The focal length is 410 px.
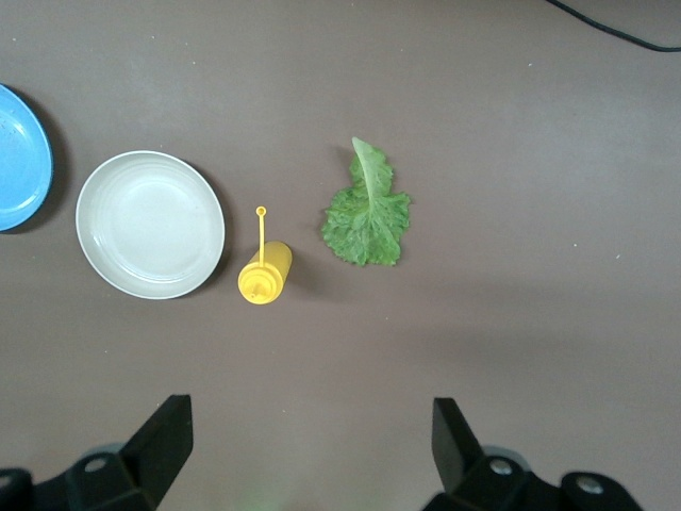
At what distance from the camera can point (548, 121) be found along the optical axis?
541mm

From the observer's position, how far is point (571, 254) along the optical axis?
0.577m

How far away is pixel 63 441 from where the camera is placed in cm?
63.6

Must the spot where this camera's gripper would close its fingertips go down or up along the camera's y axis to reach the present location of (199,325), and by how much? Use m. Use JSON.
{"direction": "down", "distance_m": 0.039}

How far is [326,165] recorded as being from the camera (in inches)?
21.80

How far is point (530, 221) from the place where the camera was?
22.37 inches

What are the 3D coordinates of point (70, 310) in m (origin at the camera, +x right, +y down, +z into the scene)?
(-0.396, 0.077, 0.594)

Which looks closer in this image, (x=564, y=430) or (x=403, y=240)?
(x=403, y=240)

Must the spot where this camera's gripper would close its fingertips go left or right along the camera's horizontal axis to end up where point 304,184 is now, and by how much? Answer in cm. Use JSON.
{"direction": "left", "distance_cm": 4.1}

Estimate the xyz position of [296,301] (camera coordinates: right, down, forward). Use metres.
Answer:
(-0.067, 0.064, 0.591)

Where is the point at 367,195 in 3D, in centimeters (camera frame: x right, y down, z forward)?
(3.3, -8.2, 54.8)

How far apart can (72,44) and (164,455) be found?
59.3cm

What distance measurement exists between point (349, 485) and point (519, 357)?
13.19 inches

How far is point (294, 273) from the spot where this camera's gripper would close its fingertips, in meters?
0.425

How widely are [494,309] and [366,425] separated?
261 millimetres

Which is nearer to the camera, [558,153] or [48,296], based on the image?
[558,153]

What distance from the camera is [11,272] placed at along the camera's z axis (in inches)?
22.90

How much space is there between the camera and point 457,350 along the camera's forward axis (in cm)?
60.5

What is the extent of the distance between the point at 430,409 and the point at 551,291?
250 mm

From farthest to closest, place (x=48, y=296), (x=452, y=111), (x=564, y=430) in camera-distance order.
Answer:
(x=564, y=430) > (x=48, y=296) > (x=452, y=111)

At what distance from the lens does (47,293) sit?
0.588 meters

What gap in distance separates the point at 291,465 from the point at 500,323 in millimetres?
391

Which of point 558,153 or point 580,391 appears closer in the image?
point 558,153

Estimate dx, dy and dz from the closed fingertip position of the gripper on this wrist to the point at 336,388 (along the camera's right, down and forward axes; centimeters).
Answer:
(0.1, 13.7, 45.4)

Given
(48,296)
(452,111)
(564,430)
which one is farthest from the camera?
(564,430)

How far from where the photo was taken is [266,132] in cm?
54.4

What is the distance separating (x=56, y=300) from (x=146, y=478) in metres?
0.595
